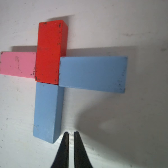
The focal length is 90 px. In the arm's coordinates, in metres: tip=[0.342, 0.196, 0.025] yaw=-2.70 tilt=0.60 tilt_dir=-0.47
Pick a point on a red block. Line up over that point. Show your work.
Red block: at (49, 51)
Going straight down, the gripper lands at: (76, 130)
Gap right in the image: about -0.023 m
Gap up in the image: about 0.082 m
Image right, in the arm's axes = (cos(yaw), sin(yaw)) = (cos(-2.70), sin(-2.70)) = (-0.904, -0.427)
Image up, in the arm's axes = (-sin(yaw), cos(yaw)) = (0.427, -0.904)
Move = gap right * image right + gap up * image up = -0.023 * (-0.904, -0.427) + 0.082 * (0.427, -0.904) = (0.056, -0.064) m
New position = tip + move = (0.342, 0.196) + (0.056, -0.064) = (0.398, 0.132) m
Length of the move = sqrt(0.056^2 + (-0.064)^2) = 0.085 m
Lined up before moving (within 0.02 m)? 0.085 >= 0.02, so no
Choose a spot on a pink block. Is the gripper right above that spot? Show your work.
Pink block: at (17, 64)
Going straight down, the gripper lands at: (76, 130)
Gap right in the image: about -0.069 m
Gap up in the image: about 0.071 m
Image right, in the arm's axes = (cos(yaw), sin(yaw)) = (cos(-2.70), sin(-2.70)) = (-0.904, -0.427)
Image up, in the arm's axes = (-sin(yaw), cos(yaw)) = (0.427, -0.904)
Move = gap right * image right + gap up * image up = -0.069 * (-0.904, -0.427) + 0.071 * (0.427, -0.904) = (0.093, -0.035) m
New position = tip + move = (0.342, 0.196) + (0.093, -0.035) = (0.435, 0.161) m
Length of the move = sqrt(0.093^2 + (-0.035)^2) = 0.099 m
Lined up (within 0.02 m)? 0.099 >= 0.02, so no
